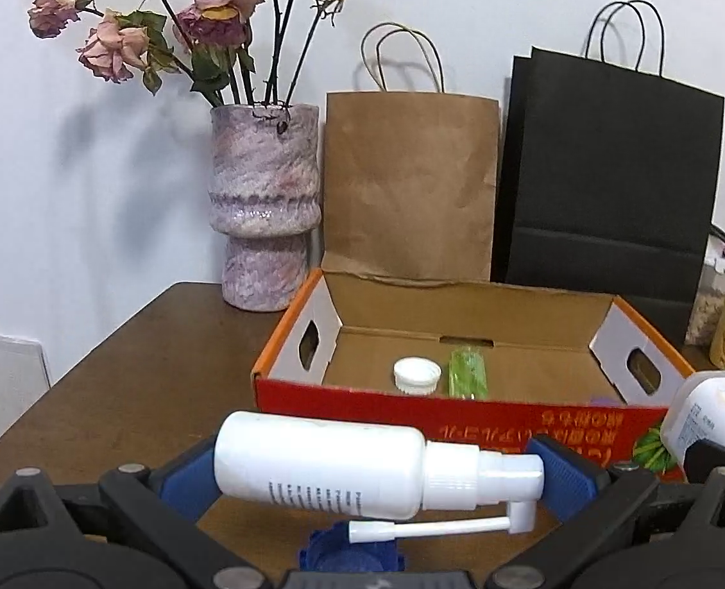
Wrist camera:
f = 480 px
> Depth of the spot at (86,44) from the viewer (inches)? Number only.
14.1
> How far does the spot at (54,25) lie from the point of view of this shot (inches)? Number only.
16.4
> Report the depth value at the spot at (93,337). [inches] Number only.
29.2
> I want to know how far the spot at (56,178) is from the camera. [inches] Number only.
25.6
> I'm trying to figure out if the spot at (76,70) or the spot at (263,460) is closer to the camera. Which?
spot at (263,460)
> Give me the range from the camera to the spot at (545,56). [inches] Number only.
17.2
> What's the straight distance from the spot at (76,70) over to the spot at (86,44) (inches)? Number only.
12.2
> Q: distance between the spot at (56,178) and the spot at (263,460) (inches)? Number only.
29.4
